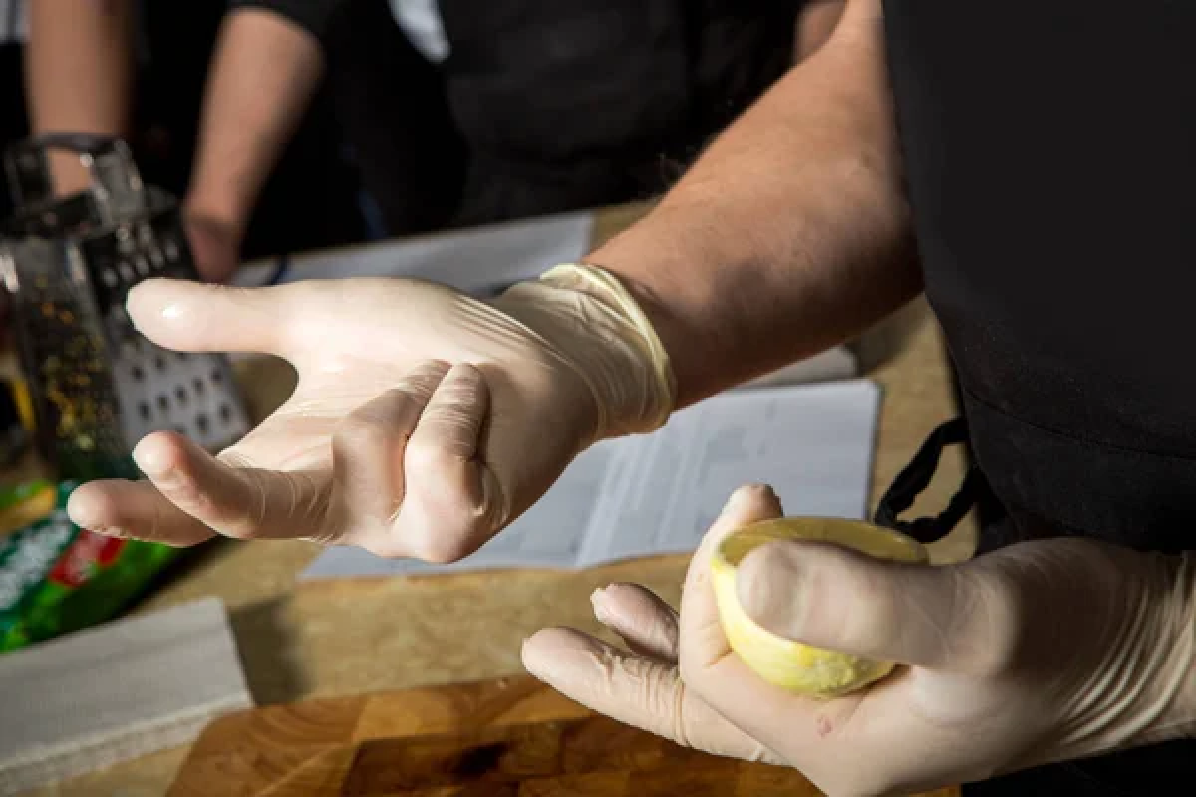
Q: What is the distance between the camera and the white latex glove @ <391, 411> (cm)? Answer in JSON.
A: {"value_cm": 69.1}
Q: is the half lemon @ <780, 648> over 7 cm wide
Answer in JSON.
A: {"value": false}
Q: What's the minimum gripper opening that fits around the white latex glove @ <391, 411> (cm)? Answer in JSON.
A: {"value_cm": 9.5}
Q: At what distance from the camera does the white paper sheet @ <680, 483> appear (cm)? Answer in JSON.
A: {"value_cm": 96.9}
